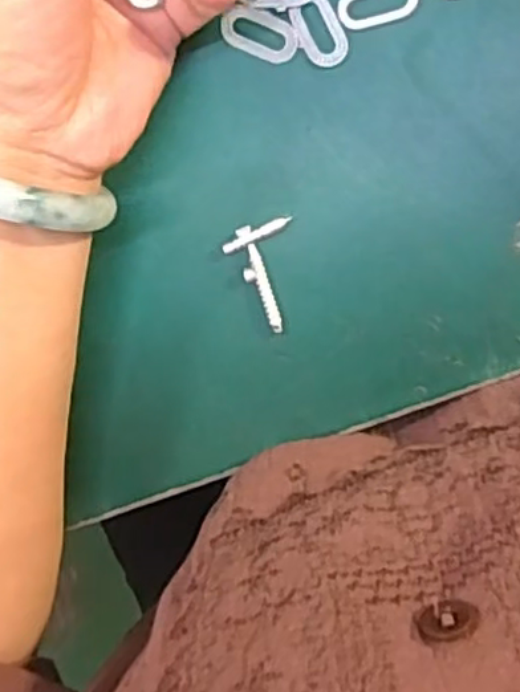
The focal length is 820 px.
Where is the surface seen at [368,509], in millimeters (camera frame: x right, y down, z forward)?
(29, 43, 228)

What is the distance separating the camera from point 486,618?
0.632 ft

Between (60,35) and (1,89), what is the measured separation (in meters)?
0.020

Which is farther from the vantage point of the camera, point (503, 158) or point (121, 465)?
point (121, 465)

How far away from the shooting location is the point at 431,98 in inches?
10.28

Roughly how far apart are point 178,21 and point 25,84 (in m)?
0.063

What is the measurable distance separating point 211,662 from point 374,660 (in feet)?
0.133

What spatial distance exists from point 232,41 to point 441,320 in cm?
11.7

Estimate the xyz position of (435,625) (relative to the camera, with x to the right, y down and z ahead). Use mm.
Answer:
(39, 61, 193)

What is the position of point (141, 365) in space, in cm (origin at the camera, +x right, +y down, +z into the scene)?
(-4.2, 0.5, 29.0)

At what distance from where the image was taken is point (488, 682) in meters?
0.182

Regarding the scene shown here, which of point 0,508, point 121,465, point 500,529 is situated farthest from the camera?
point 121,465

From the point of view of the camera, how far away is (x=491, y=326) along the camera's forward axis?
0.274m

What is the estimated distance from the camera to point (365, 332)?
278 millimetres

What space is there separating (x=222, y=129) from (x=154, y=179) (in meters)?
0.029

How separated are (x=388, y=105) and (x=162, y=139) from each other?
0.078 metres

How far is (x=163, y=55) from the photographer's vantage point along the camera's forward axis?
0.244 meters

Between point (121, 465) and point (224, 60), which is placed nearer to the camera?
point (224, 60)

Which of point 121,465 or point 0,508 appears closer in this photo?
point 0,508

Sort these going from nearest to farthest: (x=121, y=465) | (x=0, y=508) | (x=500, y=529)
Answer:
(x=500, y=529) < (x=0, y=508) < (x=121, y=465)

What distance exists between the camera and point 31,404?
24.9cm

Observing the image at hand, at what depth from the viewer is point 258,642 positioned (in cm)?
20.3

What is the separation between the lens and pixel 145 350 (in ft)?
0.948
